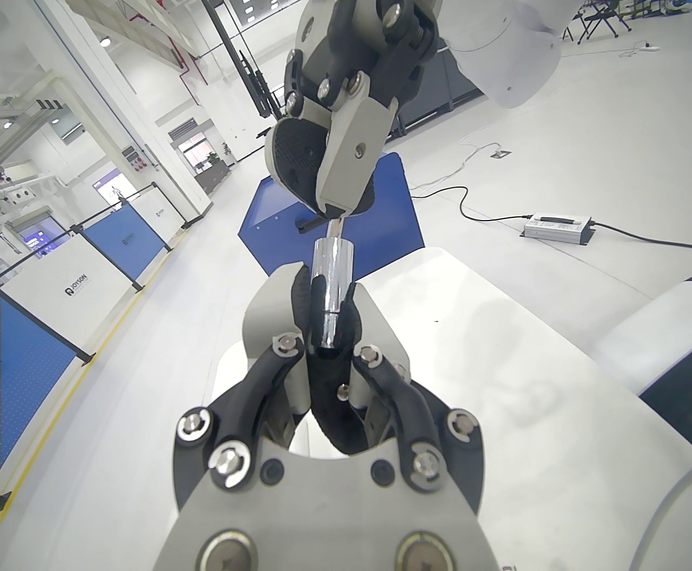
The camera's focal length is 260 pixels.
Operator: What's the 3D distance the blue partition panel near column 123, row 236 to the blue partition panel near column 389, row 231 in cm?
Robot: 480.2cm
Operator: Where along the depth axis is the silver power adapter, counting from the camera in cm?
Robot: 112.7cm
